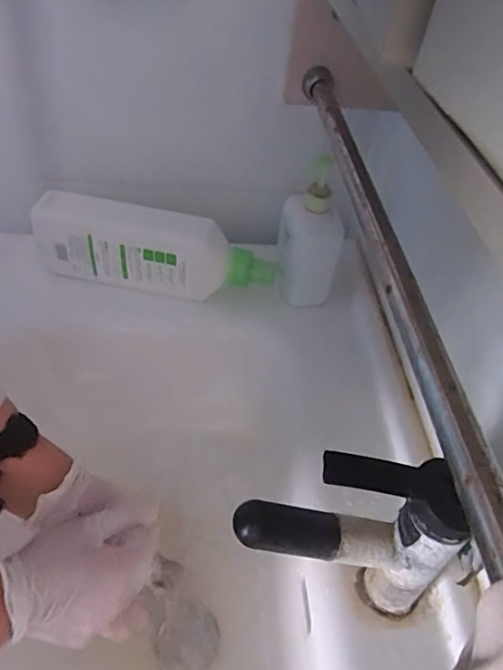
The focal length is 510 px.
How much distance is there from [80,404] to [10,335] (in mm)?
124

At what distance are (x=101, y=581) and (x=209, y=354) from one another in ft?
0.978

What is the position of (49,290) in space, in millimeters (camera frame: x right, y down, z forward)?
(-254, -57, 640)

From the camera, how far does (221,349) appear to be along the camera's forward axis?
61.7 cm

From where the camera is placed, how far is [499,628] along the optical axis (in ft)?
0.546

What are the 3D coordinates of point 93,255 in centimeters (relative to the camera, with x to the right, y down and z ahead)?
(-18.3, -9.2, 58.9)

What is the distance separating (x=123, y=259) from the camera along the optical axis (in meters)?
0.589

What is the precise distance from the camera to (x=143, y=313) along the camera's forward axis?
0.627 metres

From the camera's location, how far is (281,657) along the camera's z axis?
483mm

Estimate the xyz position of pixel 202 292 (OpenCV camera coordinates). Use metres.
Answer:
(-0.060, -0.051, 0.618)

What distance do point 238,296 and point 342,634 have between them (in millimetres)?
382

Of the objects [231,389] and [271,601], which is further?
[231,389]

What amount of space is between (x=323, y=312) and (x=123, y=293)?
0.249m

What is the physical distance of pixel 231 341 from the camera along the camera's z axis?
62.1cm

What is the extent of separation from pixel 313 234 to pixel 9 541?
0.429m

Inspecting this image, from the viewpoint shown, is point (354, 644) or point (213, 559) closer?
point (354, 644)

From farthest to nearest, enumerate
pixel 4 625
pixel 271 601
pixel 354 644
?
pixel 271 601, pixel 354 644, pixel 4 625

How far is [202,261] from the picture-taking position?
580mm

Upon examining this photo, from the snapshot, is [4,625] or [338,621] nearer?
[4,625]

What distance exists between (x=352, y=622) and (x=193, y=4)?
2.177ft

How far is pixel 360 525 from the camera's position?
1.083 ft

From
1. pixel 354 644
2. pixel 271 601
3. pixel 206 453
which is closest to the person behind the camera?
pixel 354 644

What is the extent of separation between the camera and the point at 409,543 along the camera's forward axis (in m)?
0.312
